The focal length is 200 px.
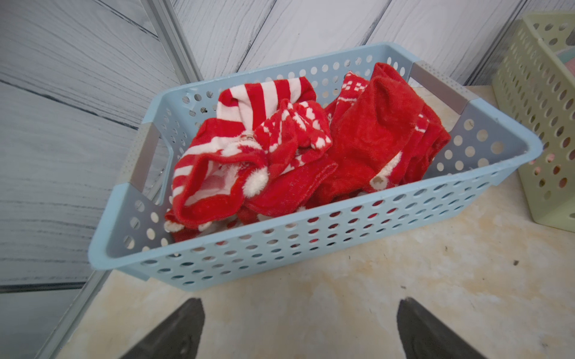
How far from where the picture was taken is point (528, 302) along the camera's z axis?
0.150 m

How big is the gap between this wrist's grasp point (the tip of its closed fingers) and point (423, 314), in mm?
53

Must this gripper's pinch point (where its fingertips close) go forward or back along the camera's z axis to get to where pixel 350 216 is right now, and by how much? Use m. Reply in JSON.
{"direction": "forward", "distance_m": 0.039}

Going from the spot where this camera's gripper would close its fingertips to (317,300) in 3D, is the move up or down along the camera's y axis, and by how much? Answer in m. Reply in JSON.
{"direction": "down", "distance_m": 0.033}

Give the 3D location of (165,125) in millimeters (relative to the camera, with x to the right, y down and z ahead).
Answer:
(-141, -66, 221)

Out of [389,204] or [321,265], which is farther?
[321,265]

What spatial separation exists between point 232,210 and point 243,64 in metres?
0.347

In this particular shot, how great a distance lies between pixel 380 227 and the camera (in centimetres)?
16.5

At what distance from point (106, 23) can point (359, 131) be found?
356 millimetres

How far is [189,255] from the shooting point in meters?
0.124

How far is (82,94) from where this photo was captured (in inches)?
9.43

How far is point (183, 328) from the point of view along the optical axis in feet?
0.253

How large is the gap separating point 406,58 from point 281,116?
16.9 cm

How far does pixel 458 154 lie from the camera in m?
0.187

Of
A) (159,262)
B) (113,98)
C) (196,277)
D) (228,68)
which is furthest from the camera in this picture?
(228,68)

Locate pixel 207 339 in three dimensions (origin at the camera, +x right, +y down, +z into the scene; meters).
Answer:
(-0.066, 0.106, 0.152)

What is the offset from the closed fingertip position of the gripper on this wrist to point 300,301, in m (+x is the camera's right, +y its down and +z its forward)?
(0.005, 0.034, 0.068)

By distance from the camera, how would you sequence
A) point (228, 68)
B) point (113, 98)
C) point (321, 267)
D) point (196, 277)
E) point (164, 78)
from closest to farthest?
1. point (196, 277)
2. point (321, 267)
3. point (113, 98)
4. point (164, 78)
5. point (228, 68)

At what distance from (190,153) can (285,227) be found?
12.0cm

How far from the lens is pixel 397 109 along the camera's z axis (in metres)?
0.153

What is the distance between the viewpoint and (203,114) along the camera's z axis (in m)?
0.265

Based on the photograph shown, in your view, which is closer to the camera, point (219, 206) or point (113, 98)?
point (219, 206)

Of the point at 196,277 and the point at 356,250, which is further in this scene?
the point at 356,250

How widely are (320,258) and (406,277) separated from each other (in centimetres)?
7.2

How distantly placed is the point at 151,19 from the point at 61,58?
0.498 ft

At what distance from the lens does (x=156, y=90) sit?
13.43 inches

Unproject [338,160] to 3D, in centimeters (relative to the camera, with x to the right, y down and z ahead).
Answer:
(3.8, -2.3, 17.0)
